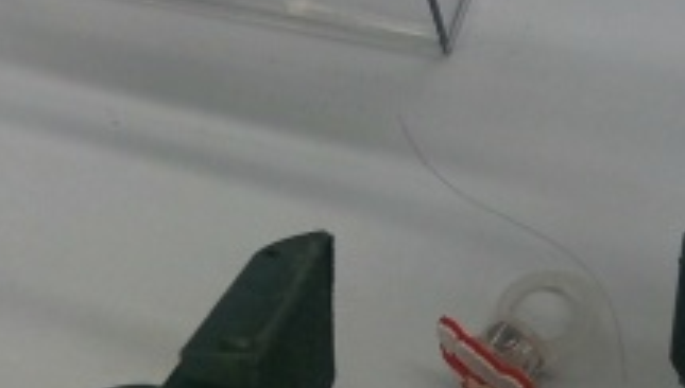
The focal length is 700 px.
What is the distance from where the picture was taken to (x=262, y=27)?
0.210 meters

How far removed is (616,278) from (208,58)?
5.17 inches

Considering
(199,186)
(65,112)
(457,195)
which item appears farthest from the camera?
(65,112)

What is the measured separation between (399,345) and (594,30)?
3.71 inches

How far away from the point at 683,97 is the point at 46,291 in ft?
0.568

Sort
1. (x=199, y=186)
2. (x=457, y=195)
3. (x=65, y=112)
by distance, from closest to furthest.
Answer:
(x=457, y=195), (x=199, y=186), (x=65, y=112)

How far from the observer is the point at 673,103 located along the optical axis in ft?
0.525

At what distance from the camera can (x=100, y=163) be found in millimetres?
210

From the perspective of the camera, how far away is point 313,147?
18.8 centimetres

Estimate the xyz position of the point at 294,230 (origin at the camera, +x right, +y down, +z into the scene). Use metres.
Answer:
(-0.012, 0.010, 0.181)

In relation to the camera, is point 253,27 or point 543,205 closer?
point 543,205

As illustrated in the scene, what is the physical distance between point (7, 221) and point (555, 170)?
0.154m

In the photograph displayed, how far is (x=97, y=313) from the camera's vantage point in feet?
0.623

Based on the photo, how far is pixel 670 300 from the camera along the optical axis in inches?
5.65

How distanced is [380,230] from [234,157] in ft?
0.159

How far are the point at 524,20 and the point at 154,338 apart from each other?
0.414 ft

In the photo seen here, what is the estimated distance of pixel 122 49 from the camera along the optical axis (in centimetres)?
22.5

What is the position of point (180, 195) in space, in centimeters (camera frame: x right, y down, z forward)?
(-4.3, 0.1, 19.7)

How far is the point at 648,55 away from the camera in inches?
6.56

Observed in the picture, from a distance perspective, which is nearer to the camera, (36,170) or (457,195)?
(457,195)

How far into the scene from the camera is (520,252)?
15.9 cm

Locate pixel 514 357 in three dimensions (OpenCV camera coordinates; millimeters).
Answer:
(38, 37, 149)

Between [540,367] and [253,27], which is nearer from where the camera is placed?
[540,367]
